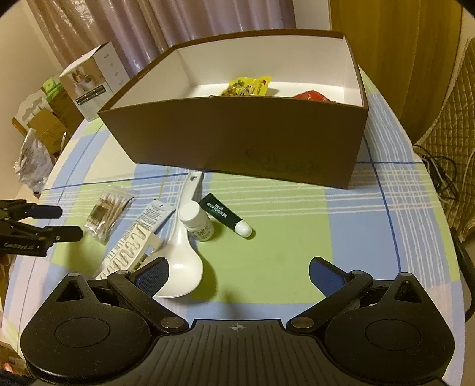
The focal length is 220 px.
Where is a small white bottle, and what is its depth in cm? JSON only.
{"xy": [196, 221], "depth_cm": 21.1}
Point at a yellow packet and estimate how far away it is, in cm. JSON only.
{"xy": [243, 86], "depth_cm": 36.5}
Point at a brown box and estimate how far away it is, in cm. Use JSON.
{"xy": [164, 117], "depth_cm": 22.3}
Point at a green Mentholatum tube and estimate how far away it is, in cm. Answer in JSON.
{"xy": [210, 202], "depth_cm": 25.7}
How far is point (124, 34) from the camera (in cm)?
96.4
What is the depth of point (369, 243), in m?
0.20
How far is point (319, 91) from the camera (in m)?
0.34
